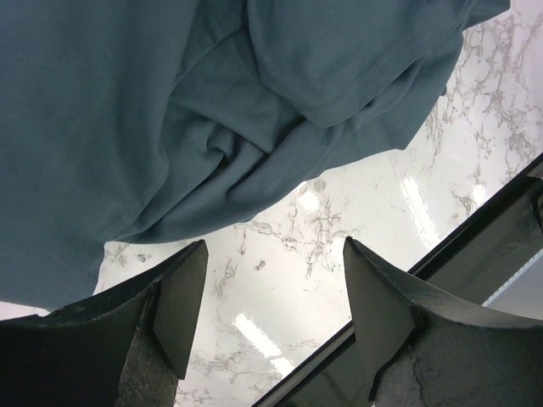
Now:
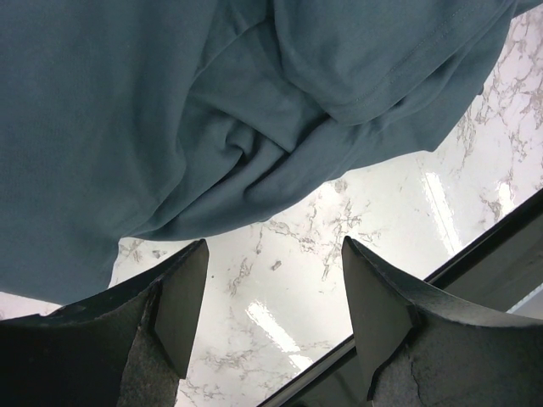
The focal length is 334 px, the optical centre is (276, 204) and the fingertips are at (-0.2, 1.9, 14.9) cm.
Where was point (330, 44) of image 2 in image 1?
[301, 51]
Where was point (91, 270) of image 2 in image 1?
[78, 272]
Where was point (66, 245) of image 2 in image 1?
[53, 247]
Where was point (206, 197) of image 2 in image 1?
[189, 198]
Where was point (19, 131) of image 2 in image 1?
[4, 135]
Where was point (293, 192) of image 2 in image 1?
[273, 192]
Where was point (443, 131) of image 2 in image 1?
[411, 130]
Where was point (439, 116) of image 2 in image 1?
[407, 116]
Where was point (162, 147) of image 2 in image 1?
[145, 150]
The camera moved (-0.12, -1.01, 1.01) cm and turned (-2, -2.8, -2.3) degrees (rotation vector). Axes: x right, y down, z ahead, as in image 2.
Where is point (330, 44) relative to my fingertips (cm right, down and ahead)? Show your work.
Same point in image 1: (301, 51)
Lens distortion: small
With the camera's turn undone = (301, 51) rotated by (2, 2.8, 2.3) degrees = (325, 37)
Disparity in y = 37 − 44 = -7 px, too small to triangulate
Depth by eye ≈ 20.6 cm
Right of the camera = (x − centre x) × depth / focal length = (330 − 276) × 20.6 / 334 = 3.3 cm
Down from the camera = (y − centre y) × depth / focal length = (44 − 204) × 20.6 / 334 = -9.9 cm
From the fingertips = (right, down, depth) − fingertips = (3.3, -9.9, 20.6) − (-0.2, 1.9, 14.9) = (3.5, -11.8, 5.7) cm
Is that point where the fingertips would close? no
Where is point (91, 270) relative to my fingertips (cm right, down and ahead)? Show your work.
Same point in image 1: (78, 272)
Lens distortion: small
With the camera's turn undone = (78, 272) rotated by (2, 2.8, 2.3) degrees = (98, 251)
Disparity in y = 251 − 270 = -19 px
Pixels from centre = 251 − 204 = 47 px
Depth = (focal length × move down − pixels from centre × move ahead) / disparity = (334 × (-1.01) − 47 × 1.01) / (-19) = (-337.34 − 47.47) / (-19) = -384.81 / (-19) = 20.3 cm
Right of the camera ≈ -11.5 cm
Down from the camera ≈ 4.0 cm
From the fingertips = (right, down, depth) − fingertips = (-11.5, 4.0, 20.3) − (-0.2, 1.9, 14.9) = (-11.3, 2.1, 5.4) cm
Is that point where the fingertips would close? no
